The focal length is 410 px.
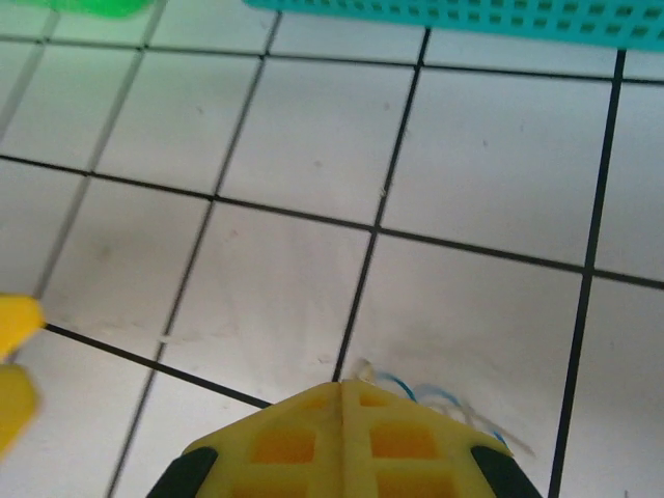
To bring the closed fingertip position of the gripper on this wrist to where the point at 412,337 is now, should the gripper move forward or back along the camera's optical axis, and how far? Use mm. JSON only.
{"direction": "forward", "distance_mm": 102}

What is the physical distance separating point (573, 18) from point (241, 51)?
0.191 m

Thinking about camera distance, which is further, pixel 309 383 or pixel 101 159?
pixel 101 159

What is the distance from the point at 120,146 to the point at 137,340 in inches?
5.19

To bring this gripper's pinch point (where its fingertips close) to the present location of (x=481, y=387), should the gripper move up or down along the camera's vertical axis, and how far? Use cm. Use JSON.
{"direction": "down", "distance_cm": 2.5}

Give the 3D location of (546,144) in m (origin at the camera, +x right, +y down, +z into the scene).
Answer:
(0.107, -0.054, 0.203)

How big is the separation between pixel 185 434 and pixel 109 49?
0.907 ft

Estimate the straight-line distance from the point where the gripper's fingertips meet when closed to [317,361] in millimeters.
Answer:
112

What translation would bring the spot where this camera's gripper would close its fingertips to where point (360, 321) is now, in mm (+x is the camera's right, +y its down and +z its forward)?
(12, -1, 110)

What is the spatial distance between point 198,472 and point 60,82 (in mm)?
347

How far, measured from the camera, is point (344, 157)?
229 mm

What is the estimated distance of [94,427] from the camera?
0.224 m

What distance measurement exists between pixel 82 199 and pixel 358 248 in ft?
0.625

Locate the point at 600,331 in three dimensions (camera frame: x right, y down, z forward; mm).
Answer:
(116, 34, 176)

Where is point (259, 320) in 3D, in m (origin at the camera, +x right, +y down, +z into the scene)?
(-0.038, 0.035, 0.216)

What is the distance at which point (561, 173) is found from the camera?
197mm

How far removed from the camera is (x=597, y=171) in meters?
0.193

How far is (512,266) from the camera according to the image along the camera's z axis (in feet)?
0.630

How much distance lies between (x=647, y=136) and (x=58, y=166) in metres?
0.352

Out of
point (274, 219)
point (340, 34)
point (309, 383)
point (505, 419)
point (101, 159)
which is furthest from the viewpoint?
point (101, 159)

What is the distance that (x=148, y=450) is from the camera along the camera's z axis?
212mm

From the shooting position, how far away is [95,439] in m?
0.222

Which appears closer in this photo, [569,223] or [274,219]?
[569,223]

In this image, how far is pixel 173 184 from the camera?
0.832 ft

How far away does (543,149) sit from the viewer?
7.96 inches

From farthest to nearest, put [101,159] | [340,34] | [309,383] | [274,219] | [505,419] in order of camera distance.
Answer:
[101,159] → [340,34] → [274,219] → [309,383] → [505,419]
